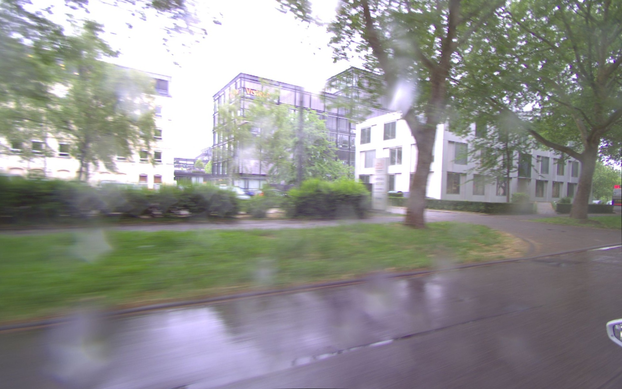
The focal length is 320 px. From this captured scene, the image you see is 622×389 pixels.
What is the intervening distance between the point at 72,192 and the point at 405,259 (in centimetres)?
1109

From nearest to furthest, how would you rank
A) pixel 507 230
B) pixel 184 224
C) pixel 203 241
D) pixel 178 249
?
1. pixel 178 249
2. pixel 203 241
3. pixel 184 224
4. pixel 507 230

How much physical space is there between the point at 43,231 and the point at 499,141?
3150 cm

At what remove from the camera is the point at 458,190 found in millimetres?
38139

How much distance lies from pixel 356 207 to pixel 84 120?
2088 centimetres

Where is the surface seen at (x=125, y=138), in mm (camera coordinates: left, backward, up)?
(13190, -22372, 3933)

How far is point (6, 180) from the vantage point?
1025cm

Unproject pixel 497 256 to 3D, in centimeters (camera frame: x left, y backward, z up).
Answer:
(-500, -866, -154)

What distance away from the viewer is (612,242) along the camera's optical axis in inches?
459

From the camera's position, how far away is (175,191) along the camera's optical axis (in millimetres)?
12850

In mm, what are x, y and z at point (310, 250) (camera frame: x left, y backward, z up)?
(78, -7692, -1242)

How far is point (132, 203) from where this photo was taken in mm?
11867

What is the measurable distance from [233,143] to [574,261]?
30161 millimetres

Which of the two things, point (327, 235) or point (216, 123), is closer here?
point (327, 235)

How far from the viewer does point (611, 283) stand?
5974 mm

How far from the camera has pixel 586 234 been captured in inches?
537

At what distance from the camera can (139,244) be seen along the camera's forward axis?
23.9ft

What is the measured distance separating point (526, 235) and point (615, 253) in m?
3.29

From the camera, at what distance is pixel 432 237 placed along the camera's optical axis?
34.0ft

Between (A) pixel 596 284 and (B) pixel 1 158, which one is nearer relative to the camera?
(A) pixel 596 284

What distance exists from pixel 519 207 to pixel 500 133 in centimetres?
673

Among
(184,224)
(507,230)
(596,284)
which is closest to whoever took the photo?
(596,284)
